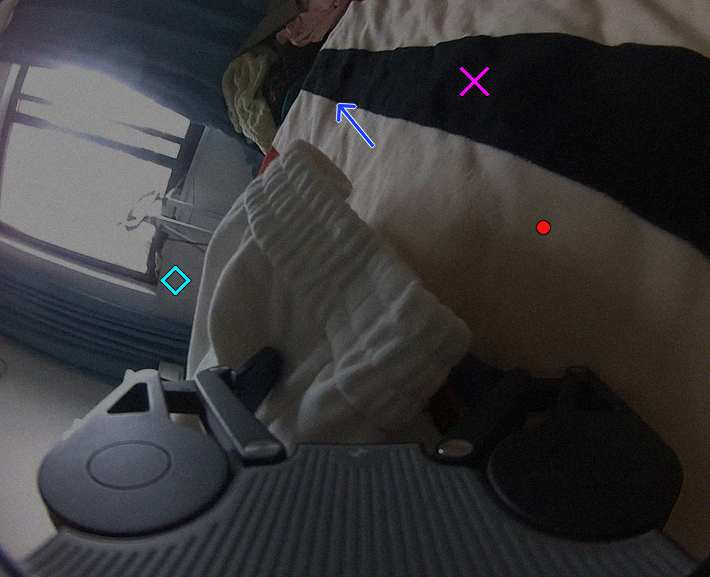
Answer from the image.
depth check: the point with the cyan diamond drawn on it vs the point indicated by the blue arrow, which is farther the point with the cyan diamond drawn on it
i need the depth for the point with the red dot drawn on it 11.5 cm
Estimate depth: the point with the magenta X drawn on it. 17.1 cm
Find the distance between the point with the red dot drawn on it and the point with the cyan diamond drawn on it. 196.6 cm
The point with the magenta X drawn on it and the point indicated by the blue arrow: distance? 23.2 cm
